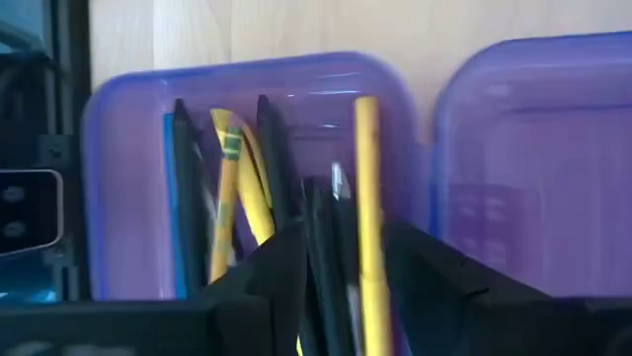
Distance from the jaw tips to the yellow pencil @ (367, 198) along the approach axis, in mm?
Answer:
The fingertips would draw level with the yellow pencil @ (367, 198) after a forward move of 23 millimeters.
